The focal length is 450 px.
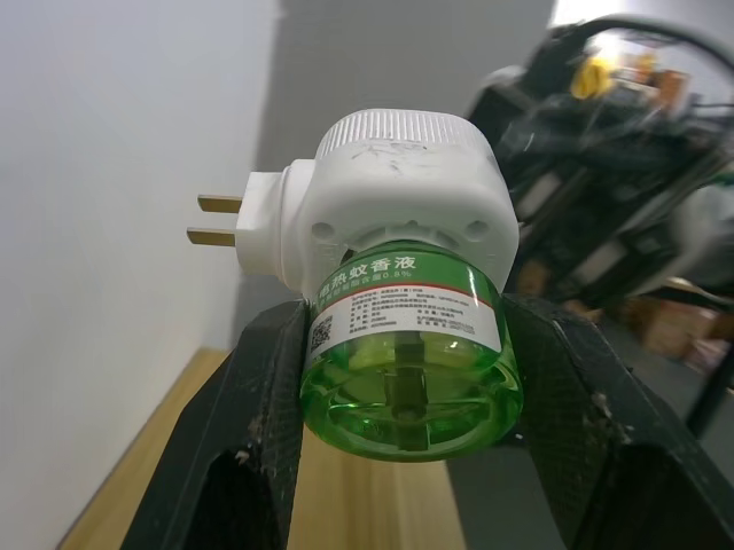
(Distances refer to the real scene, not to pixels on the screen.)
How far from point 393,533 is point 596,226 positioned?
0.311 meters

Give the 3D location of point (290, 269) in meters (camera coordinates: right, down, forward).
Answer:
(-0.017, -0.001, 0.108)

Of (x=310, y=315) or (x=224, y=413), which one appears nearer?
(x=224, y=413)

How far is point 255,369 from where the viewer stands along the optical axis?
67 mm

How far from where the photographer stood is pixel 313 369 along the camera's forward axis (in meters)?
0.076

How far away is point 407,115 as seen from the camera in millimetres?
113

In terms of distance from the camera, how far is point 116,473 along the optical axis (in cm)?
35.8

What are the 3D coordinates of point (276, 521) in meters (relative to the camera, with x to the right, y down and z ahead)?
(-0.012, 0.035, 0.064)

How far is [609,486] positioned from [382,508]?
1.209 feet

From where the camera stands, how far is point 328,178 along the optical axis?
9.5cm

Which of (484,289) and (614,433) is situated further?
(484,289)

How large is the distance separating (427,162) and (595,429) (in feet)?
0.194

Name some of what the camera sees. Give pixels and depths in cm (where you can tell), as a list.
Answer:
- green bottle (407,372)
- heater (396,201): 9.1 cm

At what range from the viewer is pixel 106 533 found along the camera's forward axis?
31.4 centimetres

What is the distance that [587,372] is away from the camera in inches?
2.54

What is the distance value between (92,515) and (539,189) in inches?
14.33

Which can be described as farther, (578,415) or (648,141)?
(648,141)

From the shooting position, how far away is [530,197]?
0.165 metres
